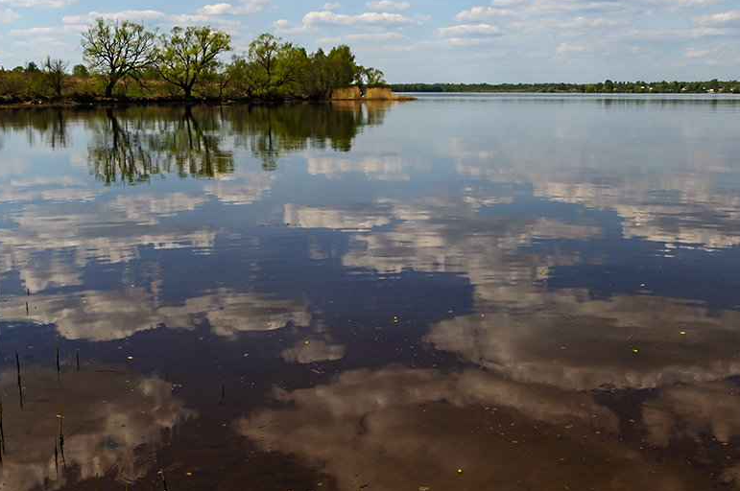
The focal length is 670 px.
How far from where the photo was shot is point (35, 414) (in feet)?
28.9

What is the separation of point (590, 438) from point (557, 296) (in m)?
5.13

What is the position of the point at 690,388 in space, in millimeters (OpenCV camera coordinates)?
(4197, 1884, 8516)

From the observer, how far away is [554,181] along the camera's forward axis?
88.1ft

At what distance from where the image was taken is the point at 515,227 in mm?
18326

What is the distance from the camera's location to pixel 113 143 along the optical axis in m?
47.3

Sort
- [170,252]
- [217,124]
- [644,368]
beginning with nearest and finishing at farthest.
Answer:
[644,368]
[170,252]
[217,124]

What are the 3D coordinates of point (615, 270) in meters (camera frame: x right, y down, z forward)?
(5.24, 0.55, 13.94)

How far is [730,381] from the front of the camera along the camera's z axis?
8688mm

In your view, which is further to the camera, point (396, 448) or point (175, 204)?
point (175, 204)

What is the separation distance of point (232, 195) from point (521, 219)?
11.0 metres

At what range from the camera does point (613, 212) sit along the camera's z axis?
20.1 meters

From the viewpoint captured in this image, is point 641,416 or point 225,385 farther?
point 225,385

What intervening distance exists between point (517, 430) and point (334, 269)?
24.6 ft

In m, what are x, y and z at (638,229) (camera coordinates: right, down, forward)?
(7.32, -0.42, 17.70)

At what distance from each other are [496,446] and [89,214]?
703 inches

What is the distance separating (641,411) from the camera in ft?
26.3

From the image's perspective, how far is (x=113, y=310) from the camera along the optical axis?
41.3 ft

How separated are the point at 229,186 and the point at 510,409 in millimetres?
20772

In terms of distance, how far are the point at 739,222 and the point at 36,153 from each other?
3798cm

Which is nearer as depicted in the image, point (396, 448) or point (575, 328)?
point (396, 448)

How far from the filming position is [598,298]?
1221 cm

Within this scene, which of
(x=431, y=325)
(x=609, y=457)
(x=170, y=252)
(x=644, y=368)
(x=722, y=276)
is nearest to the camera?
(x=609, y=457)
